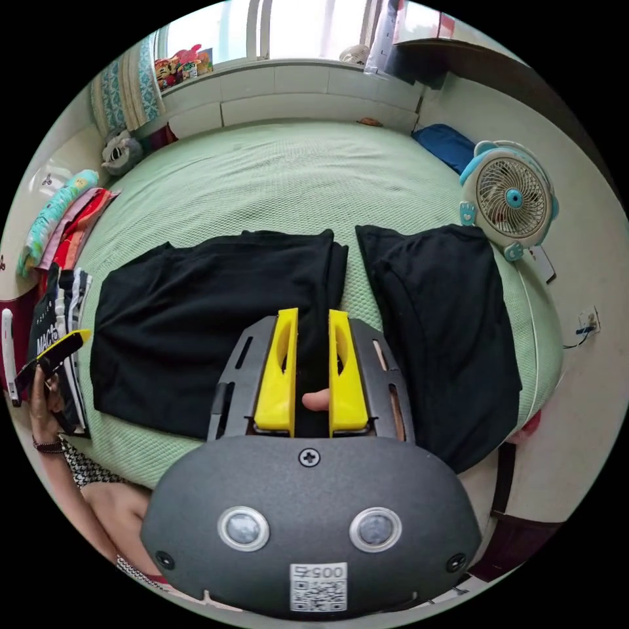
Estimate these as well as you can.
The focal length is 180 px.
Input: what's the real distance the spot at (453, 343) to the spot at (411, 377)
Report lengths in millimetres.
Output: 88 millimetres
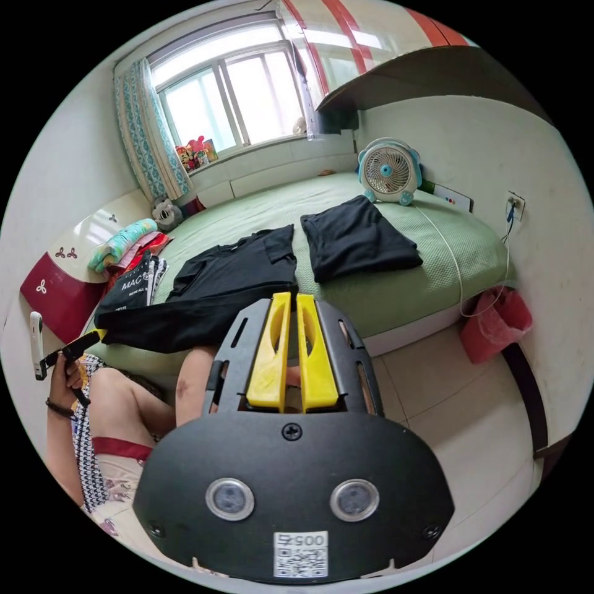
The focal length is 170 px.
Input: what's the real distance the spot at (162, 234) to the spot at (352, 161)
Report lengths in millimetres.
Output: 2238 millimetres
